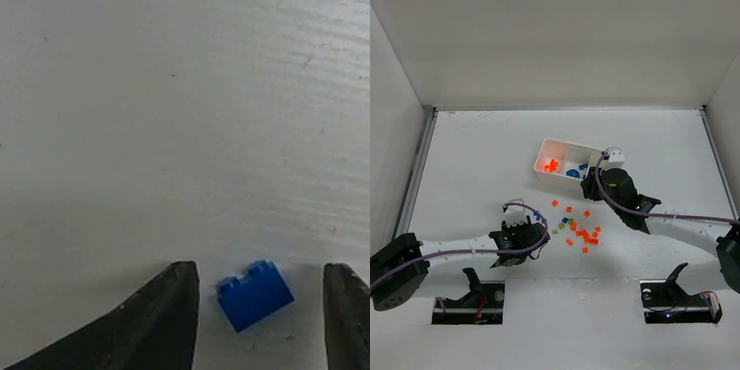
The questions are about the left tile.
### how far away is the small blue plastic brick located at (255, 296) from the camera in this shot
About 14.7 centimeters.

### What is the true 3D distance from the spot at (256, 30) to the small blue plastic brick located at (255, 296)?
Estimated: 6.2 centimeters.

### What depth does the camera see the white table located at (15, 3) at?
I'd say 15.3 centimeters.

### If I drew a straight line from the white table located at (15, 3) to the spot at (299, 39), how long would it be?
Estimated: 6.5 centimeters.

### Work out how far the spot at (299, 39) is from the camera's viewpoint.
Depth: 15.0 centimeters.

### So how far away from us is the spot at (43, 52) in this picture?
Around 15.3 centimeters.

